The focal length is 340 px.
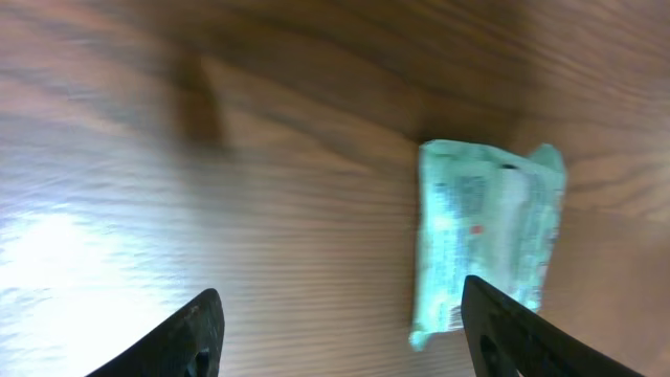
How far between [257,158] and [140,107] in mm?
47

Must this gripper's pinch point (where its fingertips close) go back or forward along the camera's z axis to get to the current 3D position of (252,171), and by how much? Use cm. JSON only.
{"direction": "forward", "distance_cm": 5.0}

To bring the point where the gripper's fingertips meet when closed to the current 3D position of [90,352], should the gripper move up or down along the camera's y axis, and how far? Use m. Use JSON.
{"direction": "down", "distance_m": 0.033}

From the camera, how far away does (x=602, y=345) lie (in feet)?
1.12

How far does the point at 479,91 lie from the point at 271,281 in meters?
0.15

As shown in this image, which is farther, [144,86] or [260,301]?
[260,301]

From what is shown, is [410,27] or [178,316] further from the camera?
[410,27]

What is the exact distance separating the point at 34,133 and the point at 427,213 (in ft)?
0.56

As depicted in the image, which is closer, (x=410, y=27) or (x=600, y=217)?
(x=410, y=27)

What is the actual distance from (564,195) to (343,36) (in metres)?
0.20

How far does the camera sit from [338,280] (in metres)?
0.18

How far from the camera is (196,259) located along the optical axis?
0.14 metres

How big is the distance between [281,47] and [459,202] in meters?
0.12

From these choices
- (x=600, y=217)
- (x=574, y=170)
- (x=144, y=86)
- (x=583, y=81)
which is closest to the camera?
(x=144, y=86)

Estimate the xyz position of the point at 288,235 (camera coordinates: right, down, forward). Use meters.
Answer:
(-0.021, 0.023, 0.160)

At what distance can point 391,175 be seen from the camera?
0.18m

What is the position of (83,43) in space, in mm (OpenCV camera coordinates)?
(-82, -47, 110)

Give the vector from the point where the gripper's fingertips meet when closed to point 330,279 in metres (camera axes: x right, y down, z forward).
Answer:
(-0.001, 0.013, 0.082)

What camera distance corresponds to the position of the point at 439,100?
175 millimetres

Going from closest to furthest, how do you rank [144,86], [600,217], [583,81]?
[144,86] < [583,81] < [600,217]

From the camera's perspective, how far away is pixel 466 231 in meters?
0.18

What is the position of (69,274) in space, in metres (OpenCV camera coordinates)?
(-0.099, 0.033, 0.127)

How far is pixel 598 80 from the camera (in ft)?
0.74

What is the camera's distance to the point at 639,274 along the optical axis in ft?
1.09

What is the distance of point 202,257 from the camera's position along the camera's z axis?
0.15m

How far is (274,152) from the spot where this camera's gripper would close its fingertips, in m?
0.08

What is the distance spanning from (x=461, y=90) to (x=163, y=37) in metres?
0.14
